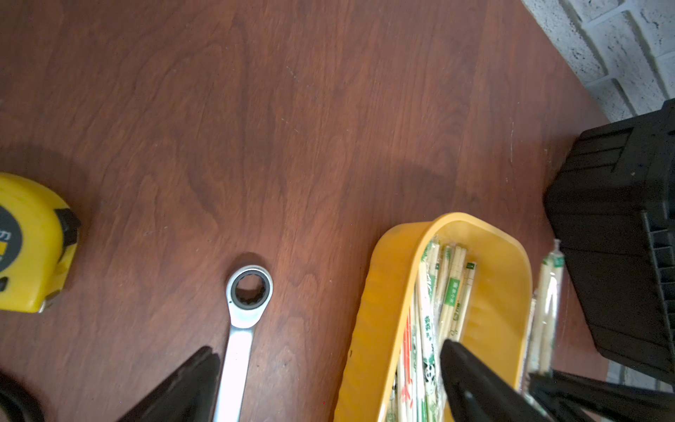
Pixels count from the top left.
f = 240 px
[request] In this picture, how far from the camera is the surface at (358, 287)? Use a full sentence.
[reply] The range from the camera to the surface at (358, 287) is 8.4 inches.
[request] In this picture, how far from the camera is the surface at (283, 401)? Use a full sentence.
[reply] The range from the camera to the surface at (283, 401) is 7.3 inches.
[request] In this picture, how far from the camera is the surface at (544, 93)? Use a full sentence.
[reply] The range from the camera to the surface at (544, 93) is 14.3 inches.
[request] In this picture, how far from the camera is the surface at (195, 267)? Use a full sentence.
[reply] The range from the camera to the surface at (195, 267) is 6.2 inches.
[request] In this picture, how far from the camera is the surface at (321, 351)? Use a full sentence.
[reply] The range from the camera to the surface at (321, 351) is 7.8 inches.
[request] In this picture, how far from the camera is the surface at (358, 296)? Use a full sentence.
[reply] The range from the camera to the surface at (358, 296) is 8.4 inches.
